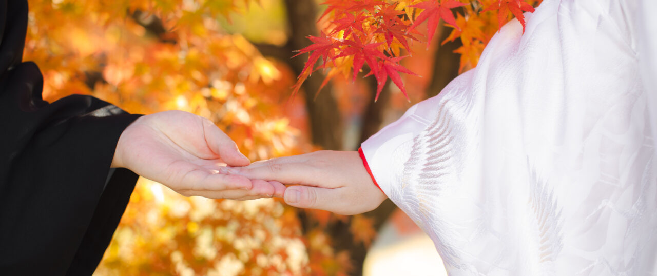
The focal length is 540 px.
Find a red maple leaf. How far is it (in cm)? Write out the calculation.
Position in the image: (317, 52)
Opposite edges: (291, 93), (328, 37)
Size in pixels = sqrt((328 - 291)^2 + (93 - 37)^2) = 67 px
Actual size: about 6.6 cm
Depth = focal length * actual size / size in pixels = 540 * 6.6 / 67 = 53.2 cm
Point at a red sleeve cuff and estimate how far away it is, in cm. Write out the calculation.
Position in the image: (368, 168)
Opposite edges: (358, 148), (383, 192)
Size in pixels = sqrt((383 - 358)^2 + (192 - 148)^2) = 51 px
Actual size: about 5.2 cm
Depth = focal length * actual size / size in pixels = 540 * 5.2 / 51 = 55.1 cm
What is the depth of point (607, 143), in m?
0.460
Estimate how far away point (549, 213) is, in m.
0.462
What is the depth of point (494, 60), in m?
0.502
